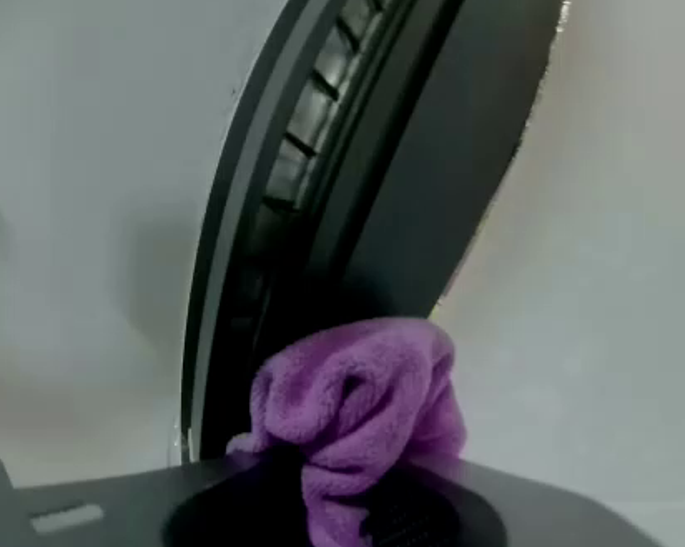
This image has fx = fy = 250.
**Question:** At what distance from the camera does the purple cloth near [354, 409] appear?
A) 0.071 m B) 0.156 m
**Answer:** A)

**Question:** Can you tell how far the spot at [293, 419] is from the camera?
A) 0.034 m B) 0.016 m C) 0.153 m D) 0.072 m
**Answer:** D)

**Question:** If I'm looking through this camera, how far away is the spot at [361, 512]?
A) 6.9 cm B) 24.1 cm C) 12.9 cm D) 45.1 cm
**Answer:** A)

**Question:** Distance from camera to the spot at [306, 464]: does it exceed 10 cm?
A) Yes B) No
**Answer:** B)

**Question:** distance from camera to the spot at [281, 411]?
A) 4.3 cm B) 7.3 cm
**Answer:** B)

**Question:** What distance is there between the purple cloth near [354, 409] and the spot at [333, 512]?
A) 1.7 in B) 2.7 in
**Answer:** A)

